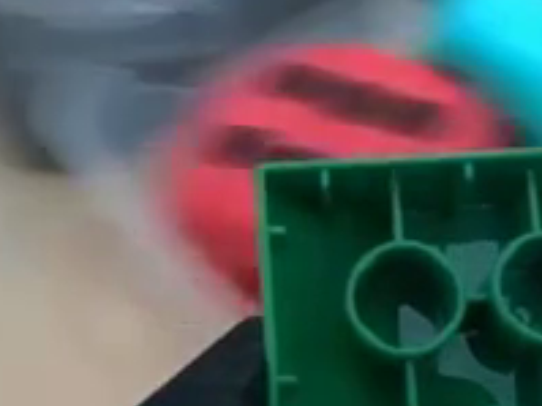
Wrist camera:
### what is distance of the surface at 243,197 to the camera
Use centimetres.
about 22.3 centimetres

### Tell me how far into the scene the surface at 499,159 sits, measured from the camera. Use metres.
about 0.093 metres

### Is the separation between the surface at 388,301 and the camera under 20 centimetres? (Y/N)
Y

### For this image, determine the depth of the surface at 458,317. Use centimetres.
about 8.9 centimetres

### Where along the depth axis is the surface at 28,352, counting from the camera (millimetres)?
about 297 millimetres

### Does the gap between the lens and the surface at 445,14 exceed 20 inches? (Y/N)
N

